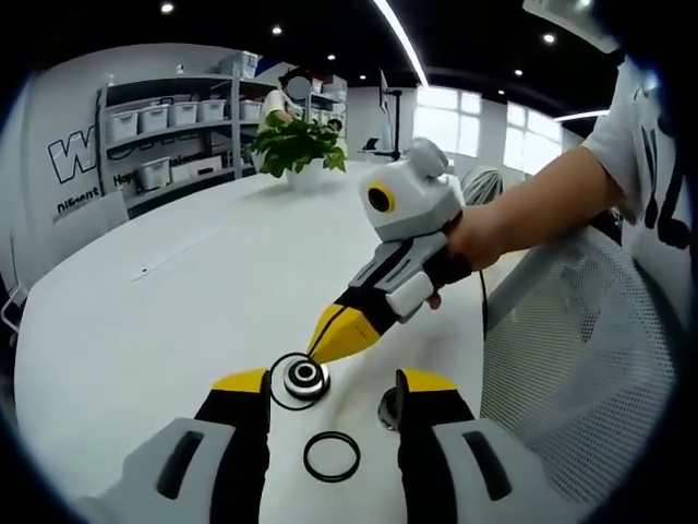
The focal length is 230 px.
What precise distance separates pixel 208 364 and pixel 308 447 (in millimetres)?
138

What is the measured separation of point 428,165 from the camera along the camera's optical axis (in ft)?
0.539

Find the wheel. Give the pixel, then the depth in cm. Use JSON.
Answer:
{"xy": [307, 376], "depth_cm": 18.5}

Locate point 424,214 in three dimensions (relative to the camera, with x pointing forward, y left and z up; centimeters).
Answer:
(16.3, -6.1, 3.9)

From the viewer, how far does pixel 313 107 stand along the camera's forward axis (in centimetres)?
354.6

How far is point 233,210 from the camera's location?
655mm

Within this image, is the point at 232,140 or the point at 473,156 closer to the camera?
the point at 232,140

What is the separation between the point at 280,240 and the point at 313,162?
0.465 metres

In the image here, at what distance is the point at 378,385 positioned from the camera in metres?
0.198

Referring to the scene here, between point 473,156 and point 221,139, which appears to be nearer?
point 221,139

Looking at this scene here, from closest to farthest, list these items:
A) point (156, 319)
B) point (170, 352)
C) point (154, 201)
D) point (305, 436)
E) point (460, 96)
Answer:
point (305, 436), point (170, 352), point (156, 319), point (154, 201), point (460, 96)

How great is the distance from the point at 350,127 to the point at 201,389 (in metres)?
5.750

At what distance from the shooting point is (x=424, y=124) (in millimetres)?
4366

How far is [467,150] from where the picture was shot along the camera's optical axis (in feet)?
13.881

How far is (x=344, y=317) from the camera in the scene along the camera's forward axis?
0.155 m

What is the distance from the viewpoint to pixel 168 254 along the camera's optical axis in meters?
0.405

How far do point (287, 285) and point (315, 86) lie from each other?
13.208ft

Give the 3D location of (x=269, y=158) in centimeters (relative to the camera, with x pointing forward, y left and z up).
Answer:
(73.3, 26.5, 38.3)
